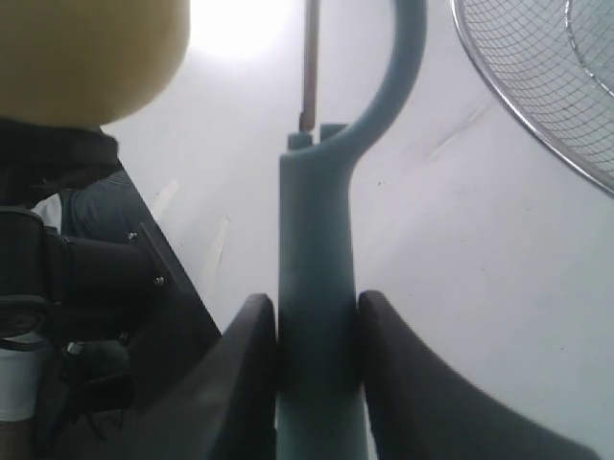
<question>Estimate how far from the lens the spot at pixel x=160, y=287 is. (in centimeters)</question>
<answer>44.5 cm</answer>
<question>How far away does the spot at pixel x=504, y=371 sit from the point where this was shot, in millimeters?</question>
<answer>264 mm</answer>
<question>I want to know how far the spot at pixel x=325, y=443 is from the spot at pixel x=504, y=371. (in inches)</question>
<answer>7.9 in</answer>
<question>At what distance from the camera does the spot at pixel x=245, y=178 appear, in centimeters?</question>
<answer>42.5 cm</answer>
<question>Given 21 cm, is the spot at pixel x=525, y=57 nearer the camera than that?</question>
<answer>No</answer>
